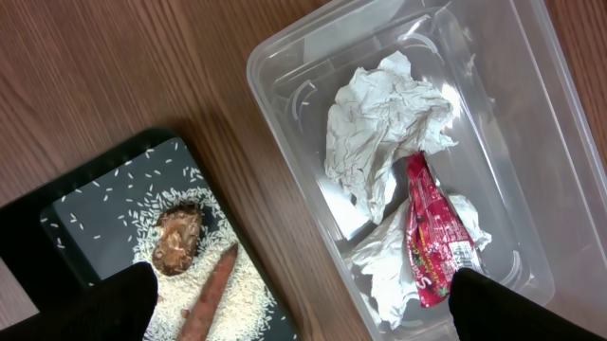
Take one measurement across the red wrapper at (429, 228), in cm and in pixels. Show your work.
Actual size ≈ 4.8 cm
Edge pixels: (406, 234), (460, 221)
Size in pixels = sqrt((460 - 406)^2 + (234 - 221)^2) = 56 px
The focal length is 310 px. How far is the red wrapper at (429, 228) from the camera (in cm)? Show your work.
Depth = focal length * actual size / size in pixels = 310 * 4.8 / 56 = 26.6 cm
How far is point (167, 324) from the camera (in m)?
0.312
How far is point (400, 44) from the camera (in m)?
0.289
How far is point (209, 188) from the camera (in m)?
0.295
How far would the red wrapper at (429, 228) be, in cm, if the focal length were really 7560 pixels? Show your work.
Depth = focal length * actual size / size in pixels = 7560 * 4.8 / 56 = 648.0 cm
